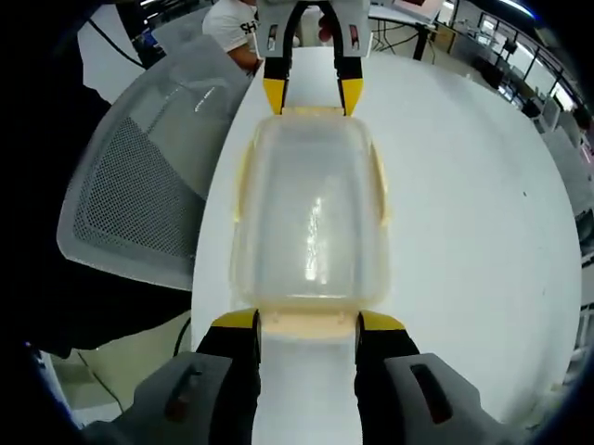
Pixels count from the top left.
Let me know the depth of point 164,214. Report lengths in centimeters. 20.9 centimeters
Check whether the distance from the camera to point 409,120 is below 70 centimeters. yes
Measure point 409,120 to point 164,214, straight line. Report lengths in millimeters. 403 millimeters
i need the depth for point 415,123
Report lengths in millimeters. 266 millimeters
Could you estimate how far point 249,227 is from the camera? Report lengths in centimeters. 19.4 centimeters
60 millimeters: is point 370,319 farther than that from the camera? yes
